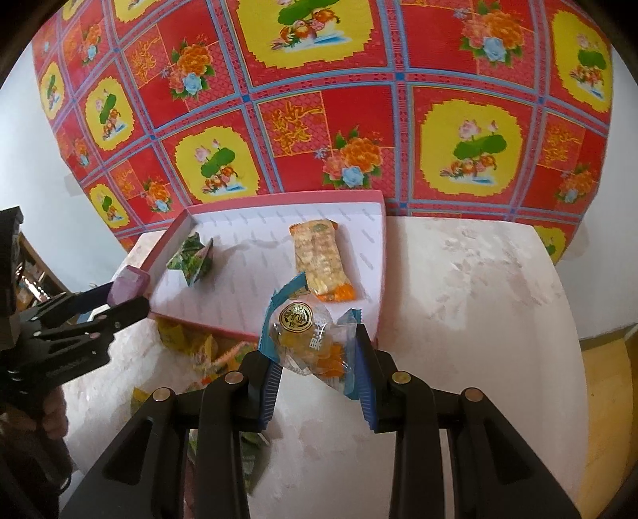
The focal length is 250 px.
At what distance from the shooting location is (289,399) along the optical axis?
0.159 meters

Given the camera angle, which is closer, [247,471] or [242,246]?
[247,471]

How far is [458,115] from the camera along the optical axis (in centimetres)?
16.9

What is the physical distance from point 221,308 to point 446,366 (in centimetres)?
20.6

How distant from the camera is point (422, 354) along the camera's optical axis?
163 millimetres

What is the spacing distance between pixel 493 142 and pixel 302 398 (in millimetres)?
288

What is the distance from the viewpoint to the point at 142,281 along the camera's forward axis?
0.541 feet

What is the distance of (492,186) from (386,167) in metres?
0.126

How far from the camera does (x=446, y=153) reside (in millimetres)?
203

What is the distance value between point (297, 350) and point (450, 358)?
0.410ft

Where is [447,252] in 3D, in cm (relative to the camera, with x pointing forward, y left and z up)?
(21.9, -12.6, 1.5)

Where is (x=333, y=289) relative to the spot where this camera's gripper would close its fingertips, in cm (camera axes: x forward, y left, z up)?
(6.8, -1.0, 1.9)

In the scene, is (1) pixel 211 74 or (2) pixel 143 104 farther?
(2) pixel 143 104

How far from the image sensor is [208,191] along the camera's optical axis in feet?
0.970

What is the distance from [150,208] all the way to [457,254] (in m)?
0.447

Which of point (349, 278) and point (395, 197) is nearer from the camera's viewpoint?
point (349, 278)

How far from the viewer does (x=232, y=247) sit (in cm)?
28.3

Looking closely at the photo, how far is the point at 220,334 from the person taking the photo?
0.583ft

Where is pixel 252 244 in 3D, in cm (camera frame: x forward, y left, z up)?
(27.8, 7.9, 2.7)

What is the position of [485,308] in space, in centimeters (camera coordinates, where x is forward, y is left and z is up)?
(17.0, -13.9, -3.4)

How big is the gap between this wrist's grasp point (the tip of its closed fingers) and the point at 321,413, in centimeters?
6.7

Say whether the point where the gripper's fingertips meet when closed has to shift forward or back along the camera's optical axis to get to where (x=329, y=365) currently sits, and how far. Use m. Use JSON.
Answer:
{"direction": "back", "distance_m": 0.030}

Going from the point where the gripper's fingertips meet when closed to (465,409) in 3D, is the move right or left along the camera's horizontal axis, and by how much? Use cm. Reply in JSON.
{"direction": "right", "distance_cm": 4.5}

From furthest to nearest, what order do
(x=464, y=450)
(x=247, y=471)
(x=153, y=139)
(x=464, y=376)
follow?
(x=153, y=139), (x=464, y=376), (x=247, y=471), (x=464, y=450)

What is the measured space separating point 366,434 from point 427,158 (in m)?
0.248

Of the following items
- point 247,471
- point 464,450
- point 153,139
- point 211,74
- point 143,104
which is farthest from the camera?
point 153,139

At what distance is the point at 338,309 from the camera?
0.201 metres
